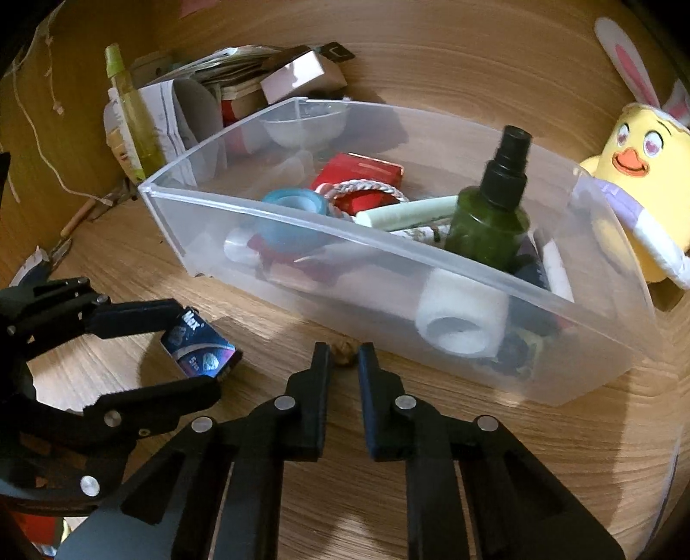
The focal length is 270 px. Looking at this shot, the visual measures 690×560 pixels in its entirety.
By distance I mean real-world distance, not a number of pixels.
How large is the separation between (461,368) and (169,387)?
0.13 metres

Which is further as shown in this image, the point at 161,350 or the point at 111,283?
the point at 111,283

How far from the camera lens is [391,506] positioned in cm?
8.3

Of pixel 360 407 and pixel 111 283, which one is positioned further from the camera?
pixel 111 283

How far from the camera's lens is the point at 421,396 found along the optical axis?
115mm

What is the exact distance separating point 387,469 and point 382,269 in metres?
0.09

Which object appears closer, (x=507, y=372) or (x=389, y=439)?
(x=389, y=439)

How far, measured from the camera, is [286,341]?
0.14 m

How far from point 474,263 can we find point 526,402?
9.9 centimetres

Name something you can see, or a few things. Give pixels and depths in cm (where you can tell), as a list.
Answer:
- red box [364, 173]: 18.5 cm
- yellow bottle [130, 112]
- green spray bottle [492, 216]: 10.9 cm
- blue tape roll [287, 235]: 9.0 cm
- white roll [462, 315]: 8.1 cm
- pale tube [410, 211]: 15.5 cm

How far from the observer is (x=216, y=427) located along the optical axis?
66 mm

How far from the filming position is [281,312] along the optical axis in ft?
0.49

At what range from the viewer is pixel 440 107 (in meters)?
0.24

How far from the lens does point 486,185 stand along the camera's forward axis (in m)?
0.11

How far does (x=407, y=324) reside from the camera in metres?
0.10

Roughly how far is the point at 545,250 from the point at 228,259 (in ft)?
0.62

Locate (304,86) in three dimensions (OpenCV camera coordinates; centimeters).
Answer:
(-3.6, -20.4, 21.4)

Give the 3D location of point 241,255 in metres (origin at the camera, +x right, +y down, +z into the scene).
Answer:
(-0.047, -0.015, 0.121)
